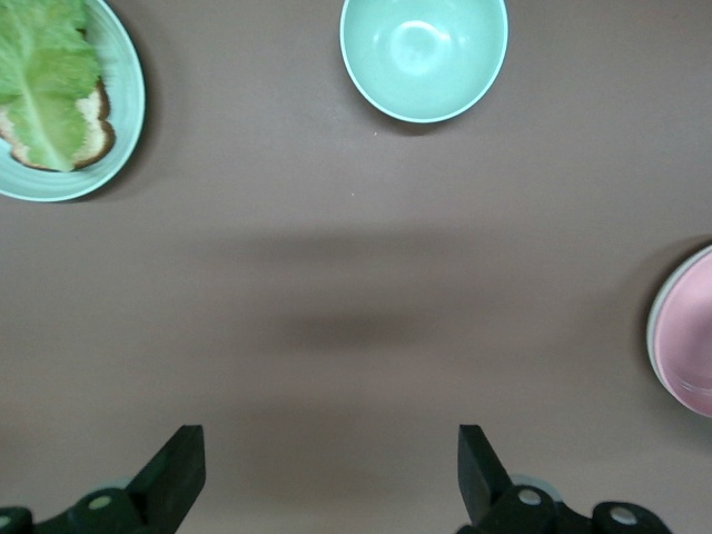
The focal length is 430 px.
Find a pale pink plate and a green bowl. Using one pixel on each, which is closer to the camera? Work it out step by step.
Pale pink plate: at (692, 334), depth ≈ 45.2 cm
Green bowl: at (423, 57), depth ≈ 38.5 cm
Compare the depths: 38.5 < 45.2
Answer: green bowl
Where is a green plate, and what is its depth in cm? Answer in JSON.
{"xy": [128, 95], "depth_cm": 39.1}
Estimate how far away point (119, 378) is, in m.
0.46
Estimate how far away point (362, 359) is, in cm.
45.7
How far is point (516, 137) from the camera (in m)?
0.41
